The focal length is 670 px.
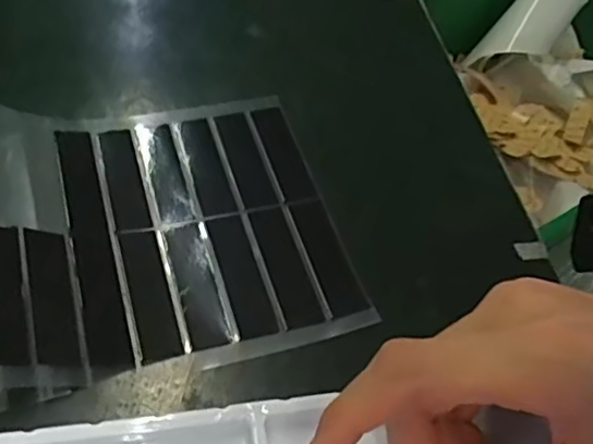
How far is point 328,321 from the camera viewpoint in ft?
1.013

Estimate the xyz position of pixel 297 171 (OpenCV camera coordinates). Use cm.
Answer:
(0.0, -2.8, 36.7)

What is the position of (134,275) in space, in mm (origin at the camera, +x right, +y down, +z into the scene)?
(-77, 25, 311)

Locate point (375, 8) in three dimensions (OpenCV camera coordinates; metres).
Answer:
(0.054, -0.147, 0.465)

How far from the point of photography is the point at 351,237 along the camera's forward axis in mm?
341

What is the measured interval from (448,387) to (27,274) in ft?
0.607

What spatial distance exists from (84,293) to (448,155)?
0.208m

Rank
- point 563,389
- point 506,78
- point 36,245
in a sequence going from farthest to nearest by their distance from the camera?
point 506,78
point 36,245
point 563,389

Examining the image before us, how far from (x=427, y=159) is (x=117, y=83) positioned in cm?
18.4

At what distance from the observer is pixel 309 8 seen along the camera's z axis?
0.464 meters

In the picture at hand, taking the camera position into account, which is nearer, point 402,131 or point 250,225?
point 250,225

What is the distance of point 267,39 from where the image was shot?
0.436 metres

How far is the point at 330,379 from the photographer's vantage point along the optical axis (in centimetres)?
28.6

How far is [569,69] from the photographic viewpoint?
0.811 meters

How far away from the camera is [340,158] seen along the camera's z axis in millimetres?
370

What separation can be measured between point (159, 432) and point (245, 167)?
157mm

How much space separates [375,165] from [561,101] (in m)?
0.504

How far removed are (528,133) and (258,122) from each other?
47.0 cm

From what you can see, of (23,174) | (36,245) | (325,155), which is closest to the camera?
(36,245)

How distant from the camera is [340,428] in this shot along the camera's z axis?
21.4 cm

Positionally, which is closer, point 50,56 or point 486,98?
point 50,56

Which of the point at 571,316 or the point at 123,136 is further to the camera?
the point at 123,136

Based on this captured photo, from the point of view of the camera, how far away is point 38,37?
413 millimetres
